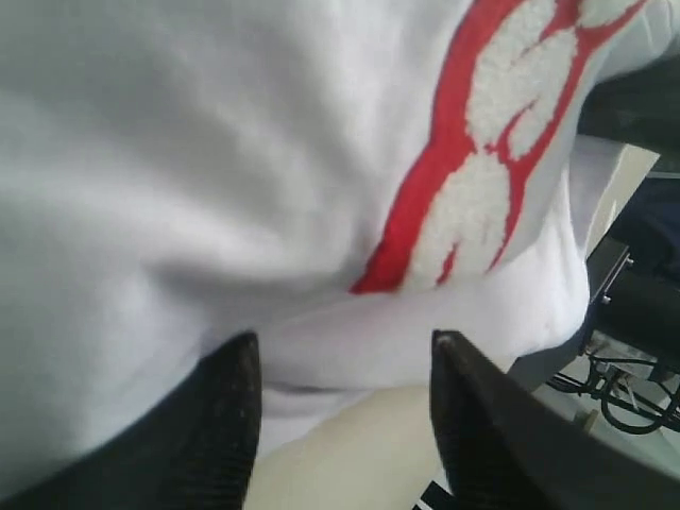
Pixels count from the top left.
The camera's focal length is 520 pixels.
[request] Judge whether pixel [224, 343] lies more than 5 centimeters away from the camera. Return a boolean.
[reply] true
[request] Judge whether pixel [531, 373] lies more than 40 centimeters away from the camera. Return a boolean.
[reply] true
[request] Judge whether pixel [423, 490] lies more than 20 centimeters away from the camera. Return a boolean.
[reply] true
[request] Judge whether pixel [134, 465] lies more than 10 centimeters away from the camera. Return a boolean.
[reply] false
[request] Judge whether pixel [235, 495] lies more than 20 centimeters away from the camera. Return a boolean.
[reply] false
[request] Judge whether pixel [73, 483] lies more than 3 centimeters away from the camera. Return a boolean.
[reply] true
